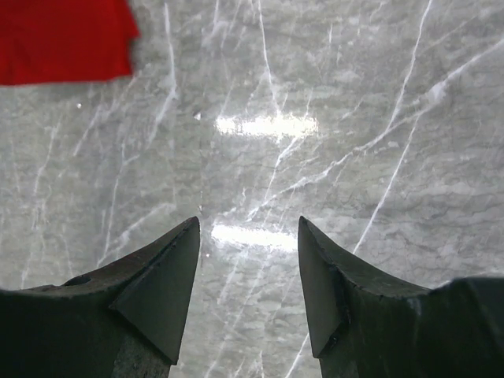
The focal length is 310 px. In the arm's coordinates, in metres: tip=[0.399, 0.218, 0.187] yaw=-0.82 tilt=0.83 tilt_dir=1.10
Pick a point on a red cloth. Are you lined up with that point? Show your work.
Red cloth: at (55, 41)
Going straight down, the gripper lands at: (315, 187)
Gap right in the image: about -0.306 m
Gap up in the image: about 0.167 m
Image right, in the arm's axes = (cos(yaw), sin(yaw)) = (cos(-0.82), sin(-0.82)) = (0.682, -0.731)
Image up, in the arm's axes = (-sin(yaw), cos(yaw)) = (0.731, 0.682)
Move = gap right * image right + gap up * image up = -0.306 * (0.682, -0.731) + 0.167 * (0.731, 0.682) = (-0.087, 0.338) m
New position = tip + move = (0.399, 0.218) + (-0.087, 0.338) = (0.312, 0.556) m
Distance to move = sqrt((-0.087)^2 + 0.338^2) = 0.349 m
Lined up (within 0.02 m)? 0.349 >= 0.02, so no
